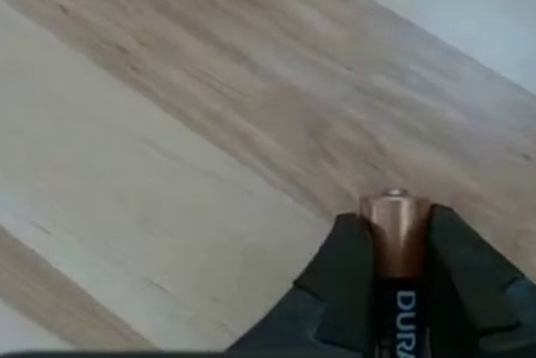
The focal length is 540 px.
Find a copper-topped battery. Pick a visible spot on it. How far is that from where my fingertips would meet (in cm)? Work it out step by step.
Where the fingertips would meet: at (378, 239), depth ≈ 10.9 cm
Copper-topped battery: at (394, 213), depth ≈ 9.2 cm
Forward = object depth - fingertip depth = 9.2 - 10.9 = -1.7 cm
Right of the fingertips ≈ 0.1 cm
Down from the fingertips ≈ -0.7 cm
Total distance = √(forward² + right² + down²) = √((-1.7)² + 0.1² + (-0.7)²) = 1.8 cm
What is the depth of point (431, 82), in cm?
9.8
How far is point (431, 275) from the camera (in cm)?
8.4
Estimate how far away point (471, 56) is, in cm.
9.7
